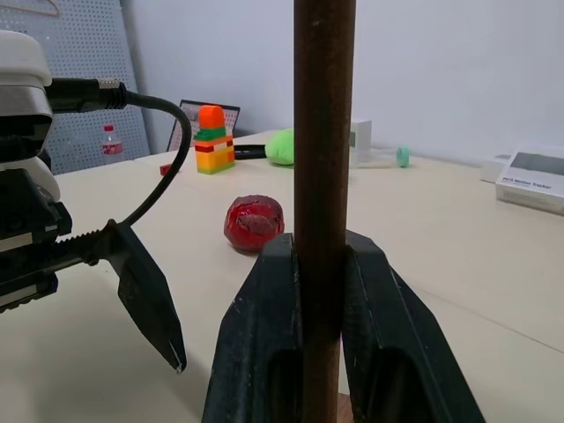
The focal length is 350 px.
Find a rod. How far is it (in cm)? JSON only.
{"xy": [324, 132], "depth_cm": 7.3}
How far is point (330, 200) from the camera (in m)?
0.076
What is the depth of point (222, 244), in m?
0.374
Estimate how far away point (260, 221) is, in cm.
33.0
